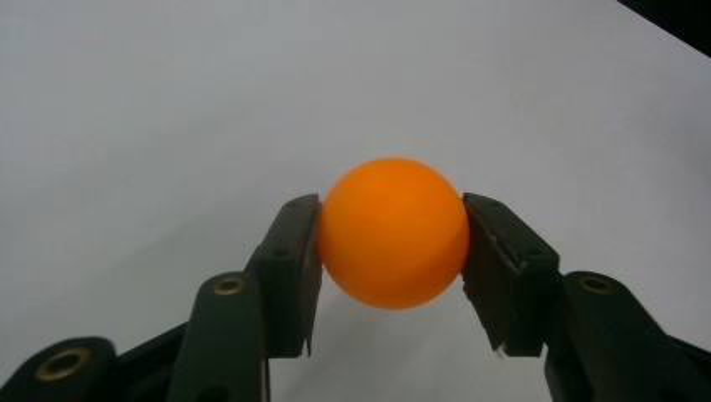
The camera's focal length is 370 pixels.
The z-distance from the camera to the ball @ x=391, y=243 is 7.1 cm.
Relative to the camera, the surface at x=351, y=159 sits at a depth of 19.8 cm.
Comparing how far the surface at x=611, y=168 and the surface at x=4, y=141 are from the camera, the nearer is the surface at x=4, y=141.
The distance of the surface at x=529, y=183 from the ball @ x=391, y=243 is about 17.8 cm.
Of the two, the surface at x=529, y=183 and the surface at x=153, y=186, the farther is the surface at x=529, y=183.
